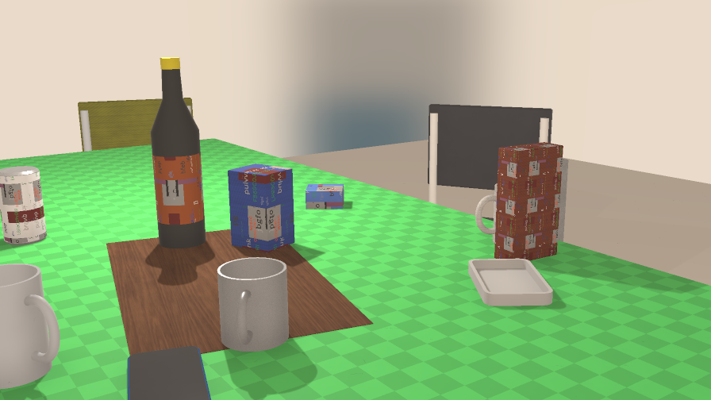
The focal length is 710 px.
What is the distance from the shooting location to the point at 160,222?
3.765 ft

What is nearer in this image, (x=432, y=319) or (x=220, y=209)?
(x=432, y=319)

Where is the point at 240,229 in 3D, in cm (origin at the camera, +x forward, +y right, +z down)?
(114.1, -18.4, 4.8)

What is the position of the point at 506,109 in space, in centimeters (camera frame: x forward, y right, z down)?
(236.8, 50.4, -30.1)

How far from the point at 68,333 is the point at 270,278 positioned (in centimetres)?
26.3

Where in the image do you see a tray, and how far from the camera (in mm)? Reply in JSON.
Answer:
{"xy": [509, 282], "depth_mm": 974}

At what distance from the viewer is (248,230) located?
1132 mm

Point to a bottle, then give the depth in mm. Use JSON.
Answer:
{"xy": [177, 165], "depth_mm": 1115}

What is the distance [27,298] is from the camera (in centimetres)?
69.8

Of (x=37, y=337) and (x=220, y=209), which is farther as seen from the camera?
(x=220, y=209)

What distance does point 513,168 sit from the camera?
1.026 meters

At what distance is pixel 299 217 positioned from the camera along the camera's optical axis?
1333 mm

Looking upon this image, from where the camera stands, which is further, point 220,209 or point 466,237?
point 220,209

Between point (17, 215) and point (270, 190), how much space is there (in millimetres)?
426

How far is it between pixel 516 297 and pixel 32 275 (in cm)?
56.8

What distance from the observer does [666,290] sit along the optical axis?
950 mm

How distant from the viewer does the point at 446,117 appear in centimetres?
246.2

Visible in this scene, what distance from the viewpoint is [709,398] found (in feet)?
2.212

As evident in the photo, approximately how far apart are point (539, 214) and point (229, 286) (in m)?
0.512

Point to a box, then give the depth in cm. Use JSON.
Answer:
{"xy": [261, 207], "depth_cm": 110.6}
